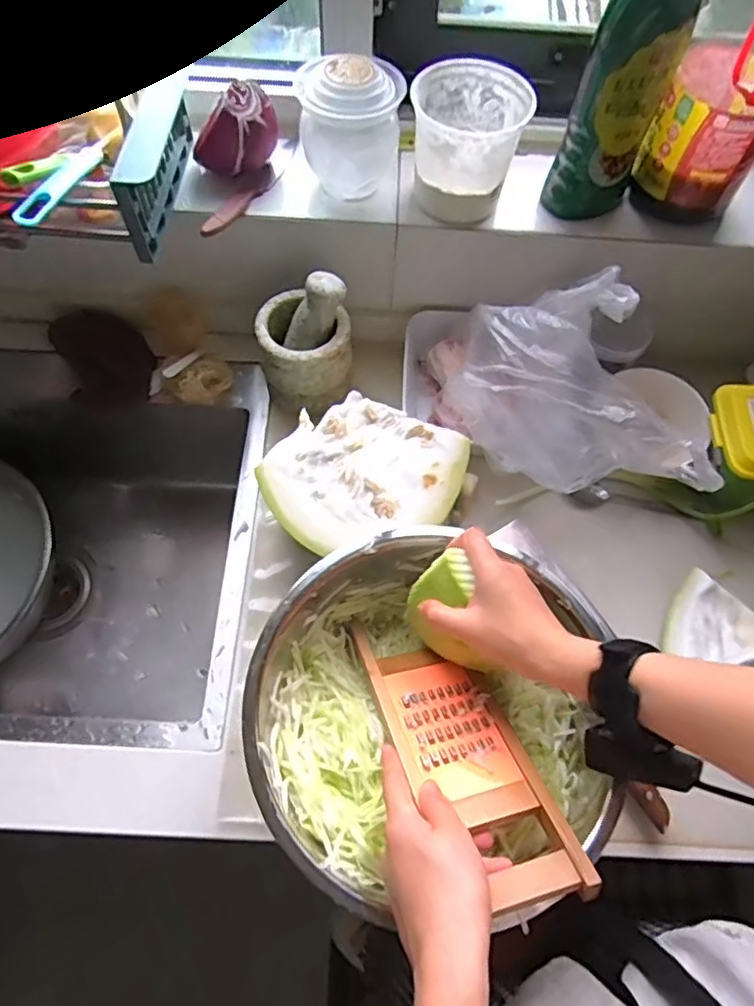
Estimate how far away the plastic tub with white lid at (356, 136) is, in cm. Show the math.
Edge pixels: (349, 53), (349, 201)
True size ≈ 15.1 cm
Size in the image = 201 - 53 = 148 px
Focal length ≈ 610 px
Depth = focal length · true size / size in the image = 610 · 15.1 / 148 = 62.2 cm
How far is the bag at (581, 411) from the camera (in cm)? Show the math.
Edge pixels: (461, 425), (709, 427)
True size ≈ 24.3 cm
Size in the image = √((709 - 461)² + (427 - 425)²) = 248 px
Depth = focal length · true size / size in the image = 610 · 24.3 / 248 = 59.8 cm
